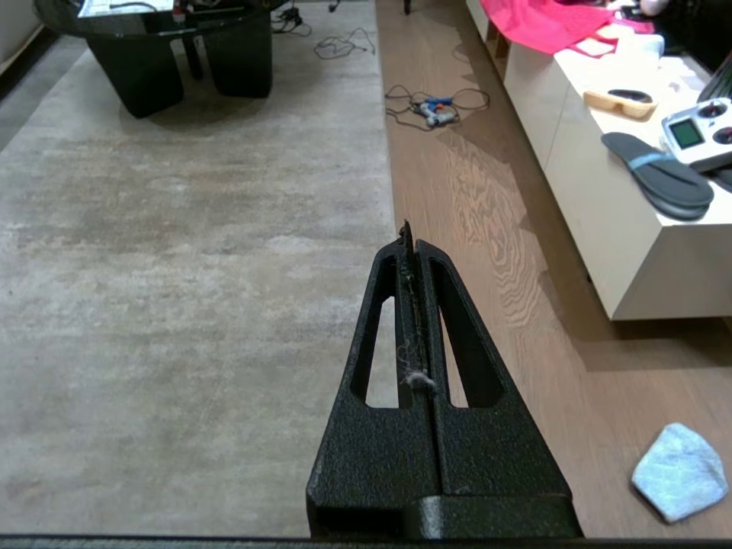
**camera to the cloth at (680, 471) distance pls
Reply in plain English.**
From where the picture was taken, the cloth at (680, 471) is about 94.5 centimeters away.

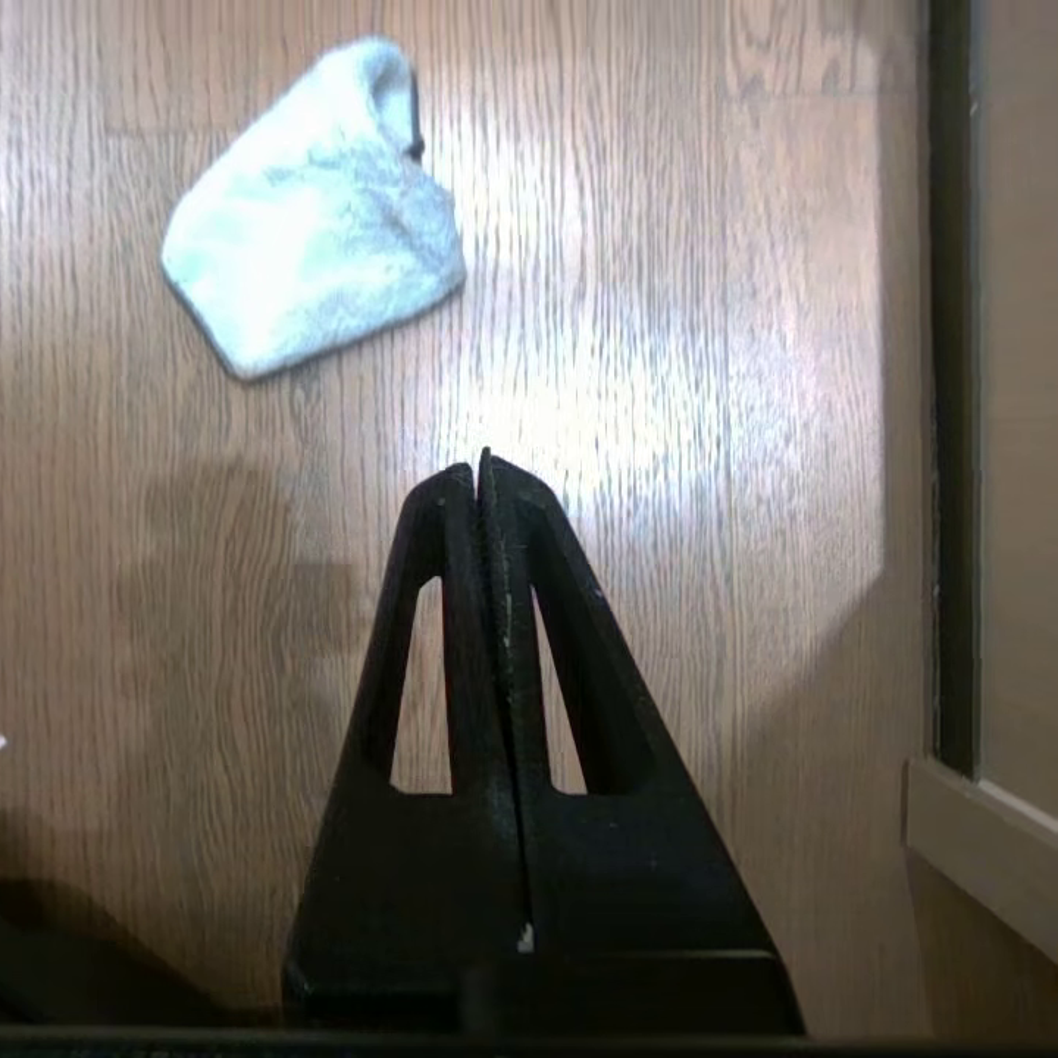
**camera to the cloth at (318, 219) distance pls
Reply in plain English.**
From where the picture was taken, the cloth at (318, 219) is about 53.1 centimeters away.

